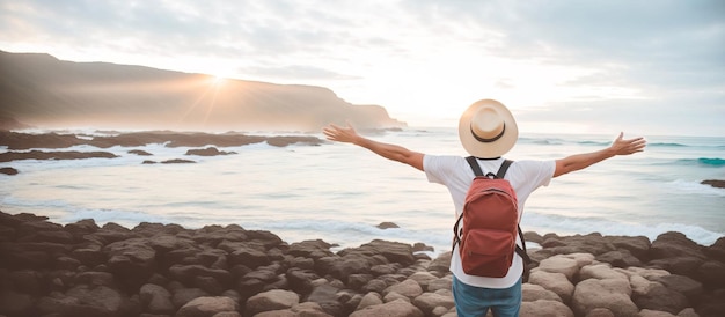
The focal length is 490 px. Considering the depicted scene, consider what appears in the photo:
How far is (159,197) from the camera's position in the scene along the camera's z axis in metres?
14.7

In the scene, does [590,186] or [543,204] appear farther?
[590,186]

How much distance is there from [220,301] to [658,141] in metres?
67.4

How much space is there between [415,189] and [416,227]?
6638 mm

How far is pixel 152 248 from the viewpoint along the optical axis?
20.4 ft

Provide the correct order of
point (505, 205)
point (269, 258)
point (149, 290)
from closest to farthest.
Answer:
point (505, 205) < point (149, 290) < point (269, 258)

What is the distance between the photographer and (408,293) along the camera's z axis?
5285mm

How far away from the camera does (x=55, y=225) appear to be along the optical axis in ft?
25.7

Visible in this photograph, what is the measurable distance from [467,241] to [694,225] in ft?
41.8

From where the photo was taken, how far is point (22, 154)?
2448 centimetres

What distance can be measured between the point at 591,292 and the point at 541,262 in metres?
1.18

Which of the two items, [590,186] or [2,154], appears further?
[2,154]

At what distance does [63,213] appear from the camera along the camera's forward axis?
38.3ft

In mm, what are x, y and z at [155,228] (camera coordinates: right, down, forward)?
(-3821, 1295, 9008)

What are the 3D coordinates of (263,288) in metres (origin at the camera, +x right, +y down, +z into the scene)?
(-1.15, 1.51, 5.65)

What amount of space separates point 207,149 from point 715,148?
157 feet

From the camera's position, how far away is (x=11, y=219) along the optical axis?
7.84m

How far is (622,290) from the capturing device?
505cm

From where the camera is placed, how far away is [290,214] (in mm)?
12891

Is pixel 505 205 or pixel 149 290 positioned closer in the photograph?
pixel 505 205

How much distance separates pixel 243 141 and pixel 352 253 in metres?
43.9

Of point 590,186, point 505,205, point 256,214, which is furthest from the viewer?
point 590,186

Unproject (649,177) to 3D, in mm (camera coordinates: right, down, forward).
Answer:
(14309, 954, 24328)
